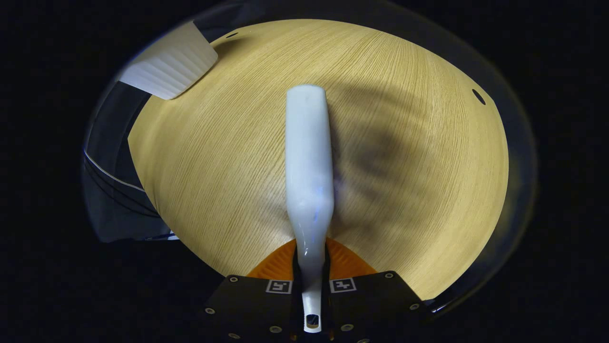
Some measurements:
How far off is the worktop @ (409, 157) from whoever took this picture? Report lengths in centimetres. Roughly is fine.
The depth is 13 centimeters.
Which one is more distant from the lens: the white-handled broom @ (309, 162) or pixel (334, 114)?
Pixel (334, 114) is the more distant one.
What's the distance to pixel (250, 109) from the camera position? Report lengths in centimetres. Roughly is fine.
The camera is 15 centimeters from pixel (250, 109).
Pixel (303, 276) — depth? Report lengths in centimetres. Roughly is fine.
Close to 10 centimeters.
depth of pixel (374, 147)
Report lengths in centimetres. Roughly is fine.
14 centimeters or so.
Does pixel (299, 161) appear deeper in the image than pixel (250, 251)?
No.
